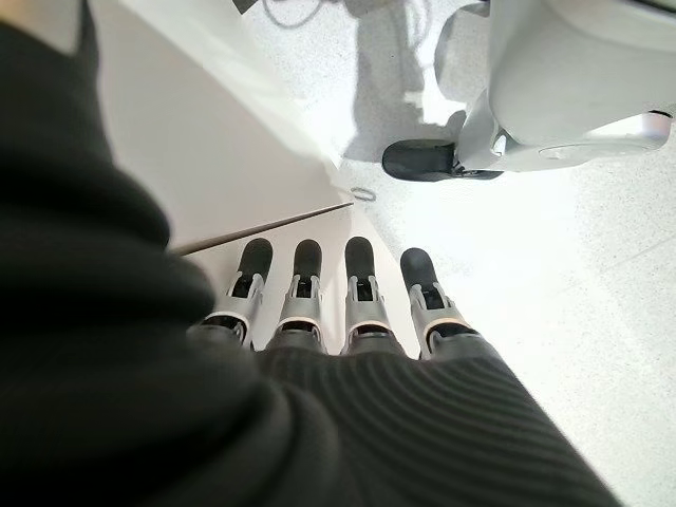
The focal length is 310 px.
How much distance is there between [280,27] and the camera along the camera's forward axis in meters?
0.539

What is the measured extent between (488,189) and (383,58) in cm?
26.6

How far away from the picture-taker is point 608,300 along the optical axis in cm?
46.0

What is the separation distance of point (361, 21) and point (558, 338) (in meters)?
0.590

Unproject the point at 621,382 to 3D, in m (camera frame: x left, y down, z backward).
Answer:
(-0.476, 0.199, -0.467)

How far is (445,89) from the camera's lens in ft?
1.594

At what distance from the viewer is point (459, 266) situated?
0.509 metres

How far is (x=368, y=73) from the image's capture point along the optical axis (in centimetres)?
51.3

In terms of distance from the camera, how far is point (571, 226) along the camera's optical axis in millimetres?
462

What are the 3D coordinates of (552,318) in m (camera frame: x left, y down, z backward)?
(-0.376, 0.101, -0.483)

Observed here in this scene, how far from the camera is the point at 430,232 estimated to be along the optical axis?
0.515 metres

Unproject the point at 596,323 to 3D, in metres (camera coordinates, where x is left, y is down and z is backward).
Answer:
(-0.432, 0.107, -0.468)

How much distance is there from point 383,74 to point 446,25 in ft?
0.358

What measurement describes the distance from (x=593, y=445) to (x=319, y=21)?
82.0 cm

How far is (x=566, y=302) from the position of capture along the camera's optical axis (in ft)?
1.560

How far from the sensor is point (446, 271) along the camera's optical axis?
1.694 ft

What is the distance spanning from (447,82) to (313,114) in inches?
8.47

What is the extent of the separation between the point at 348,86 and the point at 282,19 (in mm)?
164
